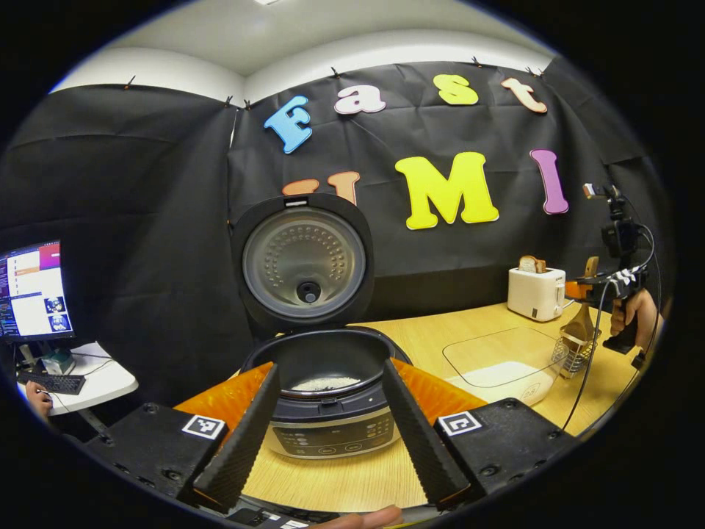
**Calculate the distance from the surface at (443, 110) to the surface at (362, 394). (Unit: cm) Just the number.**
100.3

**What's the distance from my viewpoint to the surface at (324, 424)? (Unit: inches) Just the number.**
6.1

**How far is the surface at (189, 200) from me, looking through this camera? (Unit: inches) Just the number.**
28.8

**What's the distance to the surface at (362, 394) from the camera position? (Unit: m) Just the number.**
0.188

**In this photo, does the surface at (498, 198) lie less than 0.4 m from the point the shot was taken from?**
nope

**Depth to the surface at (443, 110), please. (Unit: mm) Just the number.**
662

